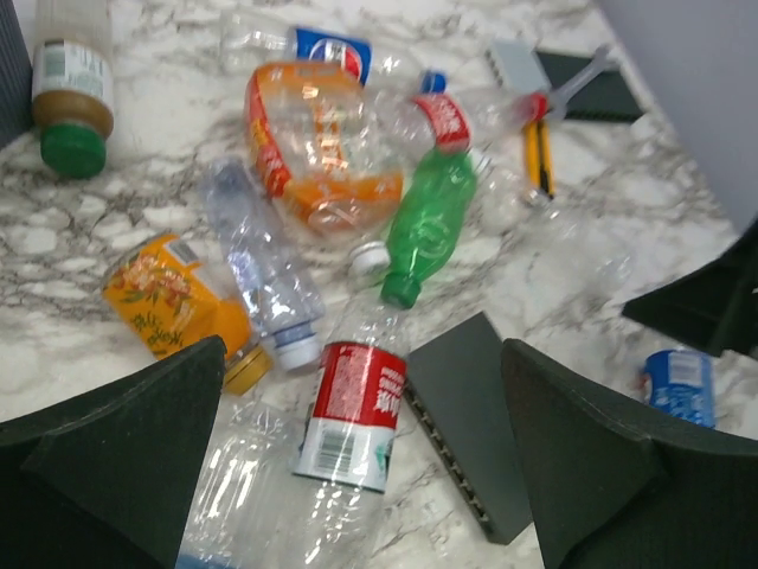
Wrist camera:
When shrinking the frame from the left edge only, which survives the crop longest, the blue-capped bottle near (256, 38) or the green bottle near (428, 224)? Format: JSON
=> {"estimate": "the green bottle"}
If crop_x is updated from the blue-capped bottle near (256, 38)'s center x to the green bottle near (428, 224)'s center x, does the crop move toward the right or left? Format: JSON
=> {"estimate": "right"}
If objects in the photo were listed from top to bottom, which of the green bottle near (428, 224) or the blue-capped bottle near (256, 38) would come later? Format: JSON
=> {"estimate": "the green bottle"}
